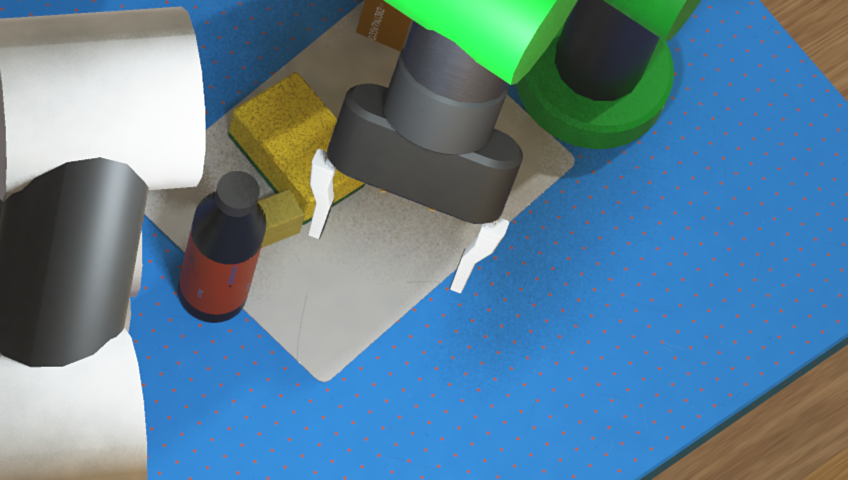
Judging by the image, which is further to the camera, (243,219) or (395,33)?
(395,33)

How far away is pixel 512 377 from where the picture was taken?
266.5cm

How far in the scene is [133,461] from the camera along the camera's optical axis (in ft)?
6.961

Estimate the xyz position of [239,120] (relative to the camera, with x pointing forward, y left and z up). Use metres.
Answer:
(2.681, 0.138, 0.089)

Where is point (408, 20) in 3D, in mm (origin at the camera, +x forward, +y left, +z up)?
(2731, 12, 167)

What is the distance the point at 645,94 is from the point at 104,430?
2.511 feet

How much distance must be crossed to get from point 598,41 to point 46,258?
668 mm

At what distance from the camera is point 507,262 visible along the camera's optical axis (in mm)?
2707

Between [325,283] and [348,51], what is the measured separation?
201mm

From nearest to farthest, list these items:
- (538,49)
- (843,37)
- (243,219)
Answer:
(538,49) < (243,219) < (843,37)

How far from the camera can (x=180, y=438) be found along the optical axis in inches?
102.33

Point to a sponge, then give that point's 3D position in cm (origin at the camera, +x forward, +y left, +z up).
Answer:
(288, 139), at (267.6, 10.1, 7.5)

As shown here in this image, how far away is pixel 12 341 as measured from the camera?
2.125 m

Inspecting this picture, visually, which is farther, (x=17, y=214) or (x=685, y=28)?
(x=685, y=28)

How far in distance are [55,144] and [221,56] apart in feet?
2.073

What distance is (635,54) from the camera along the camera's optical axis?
2.681 metres

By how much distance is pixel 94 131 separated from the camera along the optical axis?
212.6 cm

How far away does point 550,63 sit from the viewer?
2.750 meters

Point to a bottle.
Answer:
(223, 249)
